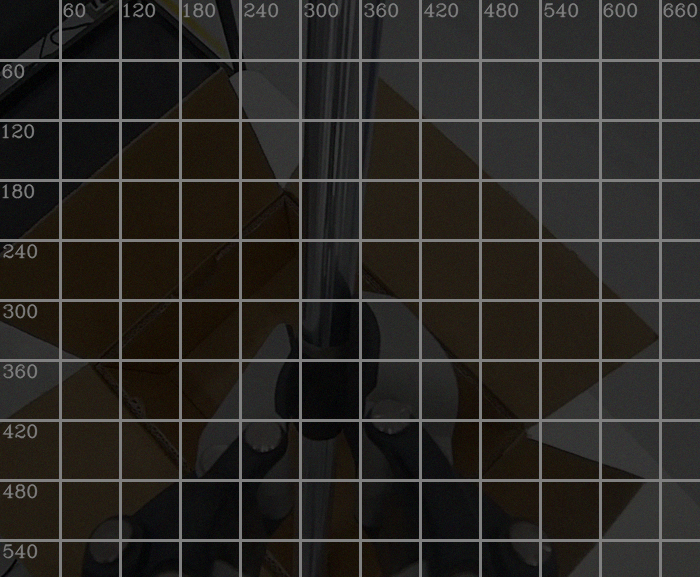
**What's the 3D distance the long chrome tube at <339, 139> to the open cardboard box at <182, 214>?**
26.8 centimeters

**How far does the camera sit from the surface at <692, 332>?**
121.4 centimeters

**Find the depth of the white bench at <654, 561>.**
46.7 centimeters

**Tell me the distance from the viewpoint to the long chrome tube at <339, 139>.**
9.1 centimeters

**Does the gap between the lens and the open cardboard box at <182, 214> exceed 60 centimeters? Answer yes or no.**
No

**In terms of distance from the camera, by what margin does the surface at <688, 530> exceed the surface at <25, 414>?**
17.0 centimeters

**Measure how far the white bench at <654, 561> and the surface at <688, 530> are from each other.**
5.9 centimeters

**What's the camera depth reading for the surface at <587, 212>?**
128.9 centimeters

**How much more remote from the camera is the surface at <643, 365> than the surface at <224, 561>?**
111.4 centimeters

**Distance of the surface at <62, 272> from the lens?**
27.8 centimeters

